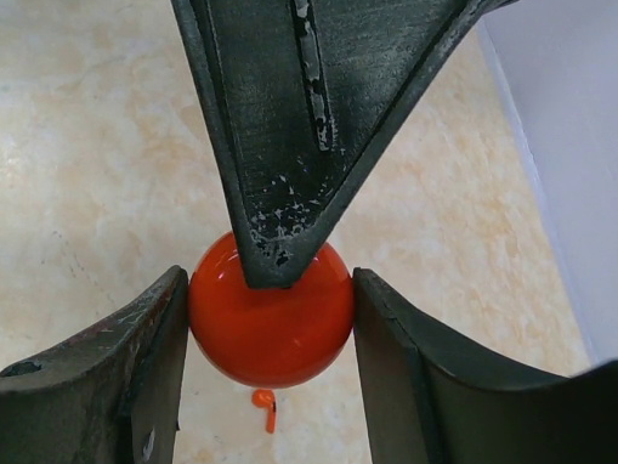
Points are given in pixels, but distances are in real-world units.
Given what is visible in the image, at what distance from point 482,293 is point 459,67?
0.313 meters

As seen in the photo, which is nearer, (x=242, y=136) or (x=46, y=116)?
(x=242, y=136)

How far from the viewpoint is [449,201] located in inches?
21.40

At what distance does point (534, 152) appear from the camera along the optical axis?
2.160ft

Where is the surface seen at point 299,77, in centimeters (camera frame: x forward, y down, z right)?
(9.5, -3.1, -0.2)

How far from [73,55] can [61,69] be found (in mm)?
18

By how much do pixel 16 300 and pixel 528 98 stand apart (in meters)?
0.654

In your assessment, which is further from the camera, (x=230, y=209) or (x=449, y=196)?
(x=449, y=196)

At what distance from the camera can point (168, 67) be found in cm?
39.8

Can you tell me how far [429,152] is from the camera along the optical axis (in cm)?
55.1

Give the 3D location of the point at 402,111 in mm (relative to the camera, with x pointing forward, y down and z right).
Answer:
(96, -24, 19)

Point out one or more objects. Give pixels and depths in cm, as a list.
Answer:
- red charging case (267, 346): 13.2 cm

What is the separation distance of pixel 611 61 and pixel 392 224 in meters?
0.352

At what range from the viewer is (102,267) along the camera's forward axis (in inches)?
12.69

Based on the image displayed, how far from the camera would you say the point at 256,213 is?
0.104m

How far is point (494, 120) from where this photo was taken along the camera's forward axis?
0.647 m

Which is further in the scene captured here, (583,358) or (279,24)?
(583,358)

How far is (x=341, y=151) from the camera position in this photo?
0.326ft
